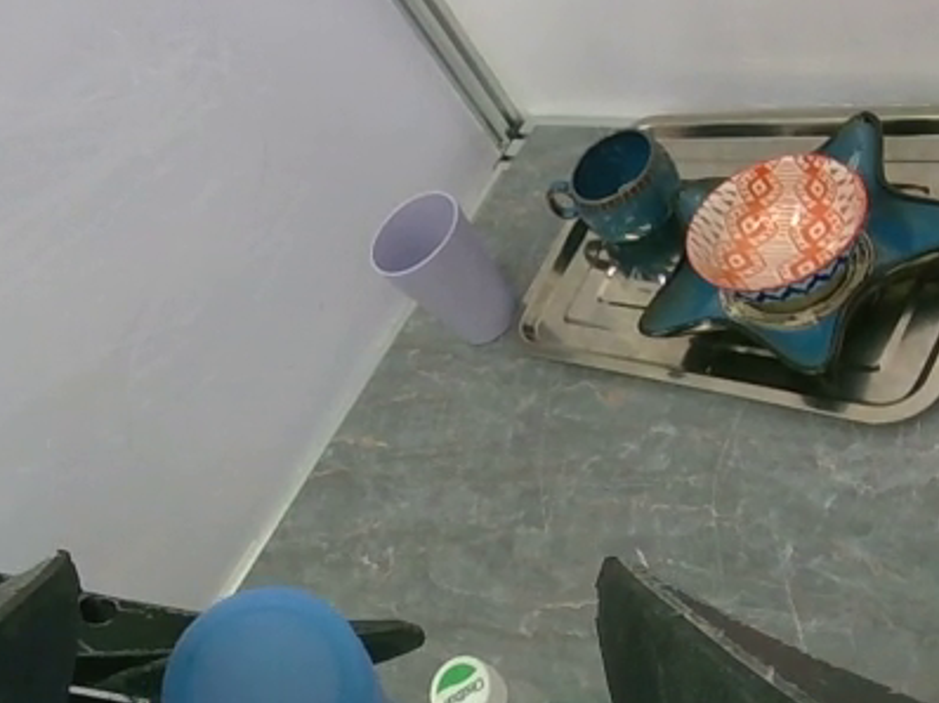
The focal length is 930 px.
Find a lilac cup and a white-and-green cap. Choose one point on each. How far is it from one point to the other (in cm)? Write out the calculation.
Lilac cup: at (444, 265), depth ≈ 75.7 cm
White-and-green cap: at (468, 692), depth ≈ 41.2 cm
Offset in the image plane ≈ 26.1 cm
Depth offset = 75.7 - 41.2 = 34.5 cm
Straight-line distance = √(offset in the image plane² + depth offset²) = √(26.1² + 34.5²) = 43.3 cm
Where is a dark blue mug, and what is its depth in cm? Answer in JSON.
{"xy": [621, 185], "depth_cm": 78.6}
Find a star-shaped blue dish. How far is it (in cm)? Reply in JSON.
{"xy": [885, 260], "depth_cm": 60.4}
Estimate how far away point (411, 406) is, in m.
0.861
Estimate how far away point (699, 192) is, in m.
0.713
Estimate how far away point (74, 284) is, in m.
0.780
